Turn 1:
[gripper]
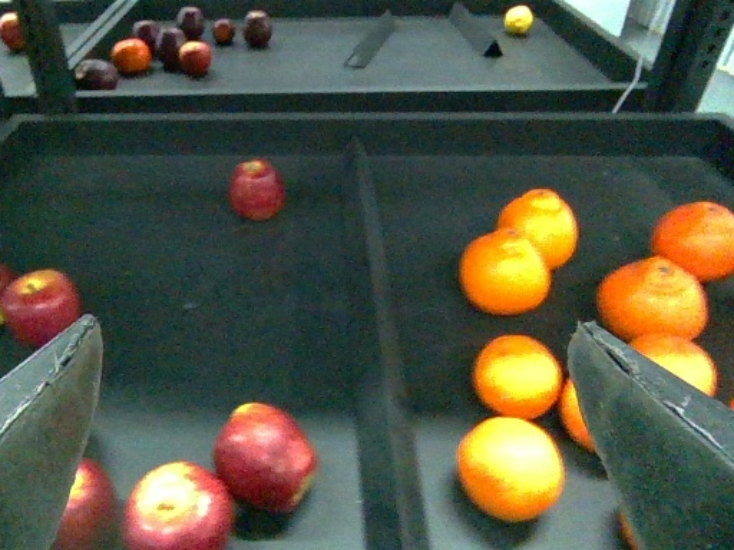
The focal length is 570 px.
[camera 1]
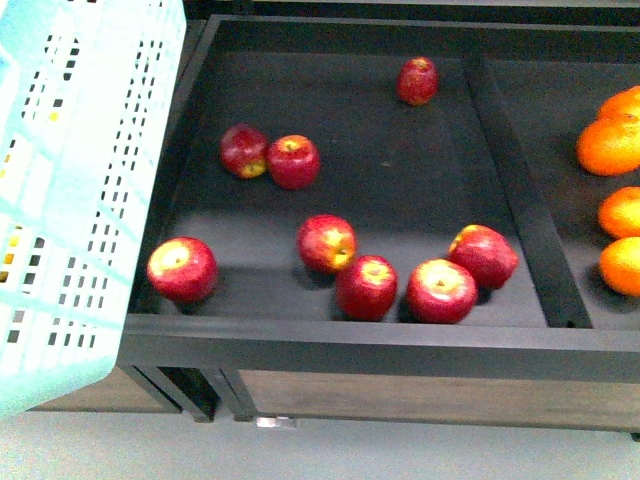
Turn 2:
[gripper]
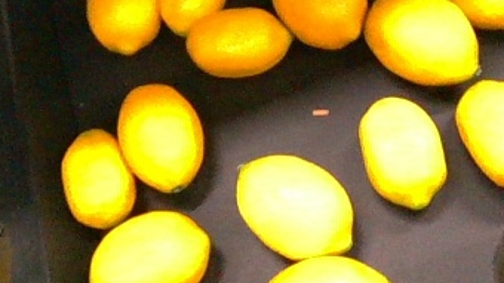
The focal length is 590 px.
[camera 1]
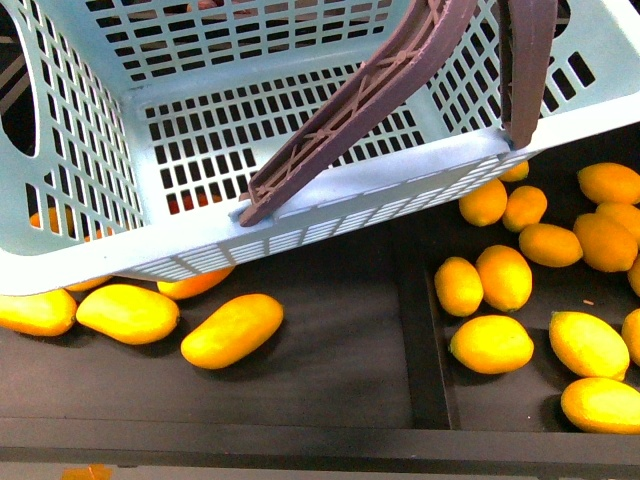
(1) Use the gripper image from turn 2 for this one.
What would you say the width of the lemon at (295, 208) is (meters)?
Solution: 0.078
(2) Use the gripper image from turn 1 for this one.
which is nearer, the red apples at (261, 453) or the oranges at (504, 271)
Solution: red apples
